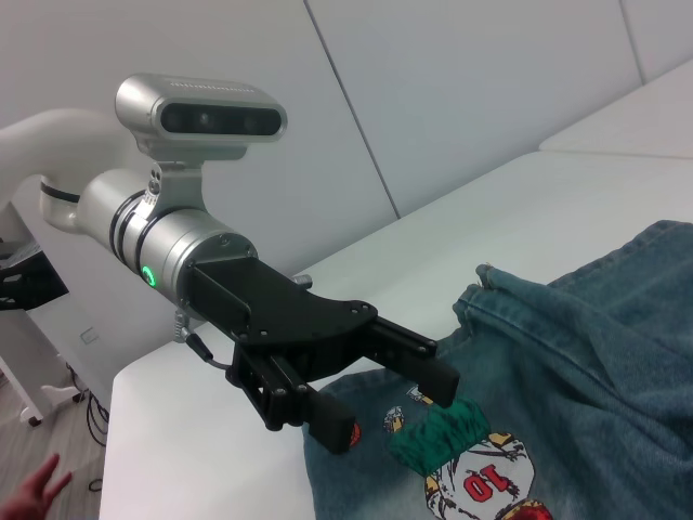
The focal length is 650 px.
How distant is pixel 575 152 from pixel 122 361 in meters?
0.607

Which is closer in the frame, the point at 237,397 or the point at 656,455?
the point at 656,455

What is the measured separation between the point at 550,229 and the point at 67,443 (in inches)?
78.41

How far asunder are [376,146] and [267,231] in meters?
0.174

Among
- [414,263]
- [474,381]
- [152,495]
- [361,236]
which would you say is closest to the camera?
[474,381]

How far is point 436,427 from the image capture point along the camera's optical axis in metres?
0.406

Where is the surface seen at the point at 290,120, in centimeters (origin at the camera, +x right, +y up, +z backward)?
(-7.5, 17.0, -79.0)

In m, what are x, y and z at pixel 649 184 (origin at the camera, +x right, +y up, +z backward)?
(0.272, 0.071, -0.607)

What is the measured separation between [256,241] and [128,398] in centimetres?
24.2

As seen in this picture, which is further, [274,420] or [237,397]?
[237,397]

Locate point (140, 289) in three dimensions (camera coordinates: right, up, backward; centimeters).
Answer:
(-25.6, -3.4, -79.4)

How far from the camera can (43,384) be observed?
2435mm

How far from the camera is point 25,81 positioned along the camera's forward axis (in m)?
0.697

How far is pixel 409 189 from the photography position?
858 mm

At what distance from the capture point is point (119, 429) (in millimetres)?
624

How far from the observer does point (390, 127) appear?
82.9 centimetres

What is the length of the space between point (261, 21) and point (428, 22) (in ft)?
0.668

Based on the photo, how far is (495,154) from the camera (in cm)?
87.7

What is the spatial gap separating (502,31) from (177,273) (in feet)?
2.037

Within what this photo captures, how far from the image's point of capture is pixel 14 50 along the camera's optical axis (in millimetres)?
686

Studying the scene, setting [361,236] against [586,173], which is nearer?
[586,173]

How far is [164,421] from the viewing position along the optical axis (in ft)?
1.960

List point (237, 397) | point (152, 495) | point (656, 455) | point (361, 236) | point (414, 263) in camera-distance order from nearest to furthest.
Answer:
point (656, 455) → point (152, 495) → point (237, 397) → point (414, 263) → point (361, 236)
